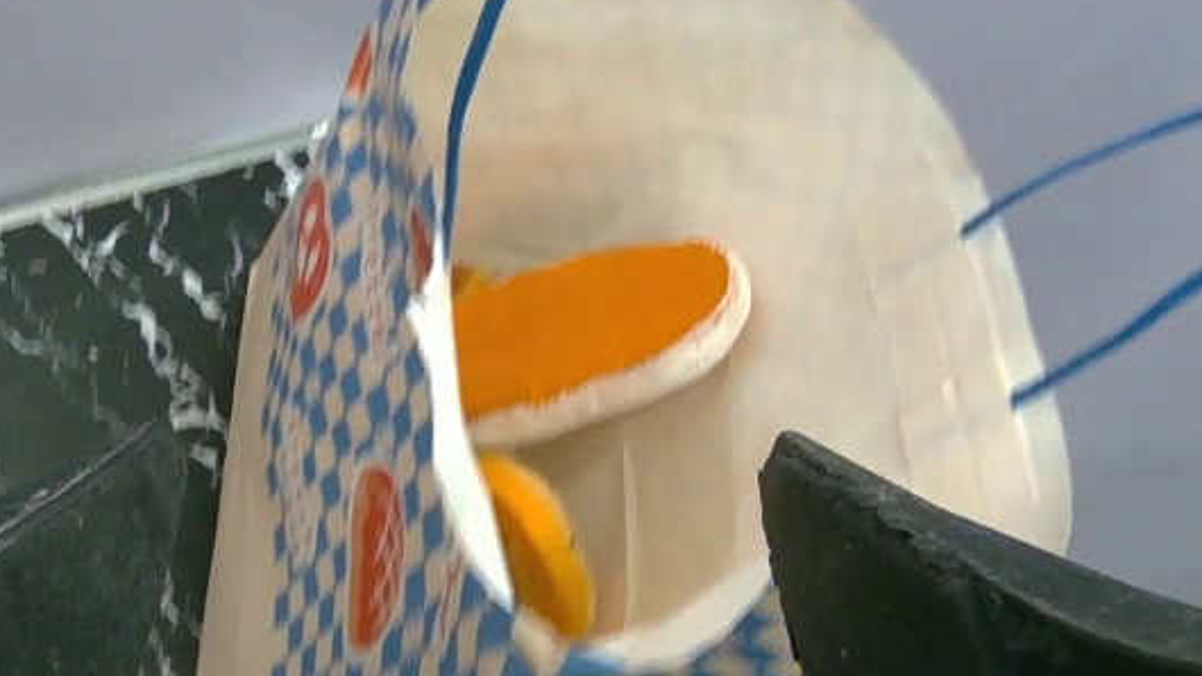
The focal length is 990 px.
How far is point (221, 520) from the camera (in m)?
0.41
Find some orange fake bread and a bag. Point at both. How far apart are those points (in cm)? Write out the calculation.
Orange fake bread: at (599, 330), depth ~ 42.1 cm
Bag: at (699, 107), depth ~ 40.9 cm
Gap across the image ~ 10.1 cm
Depth gap = 42.1 - 40.9 = 1.2 cm
Total distance = sqrt(gap across the image**2 + depth gap**2) = sqrt(10.1**2 + 1.2**2) = 10.2 cm
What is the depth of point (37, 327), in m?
0.46
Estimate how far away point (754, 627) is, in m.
0.24
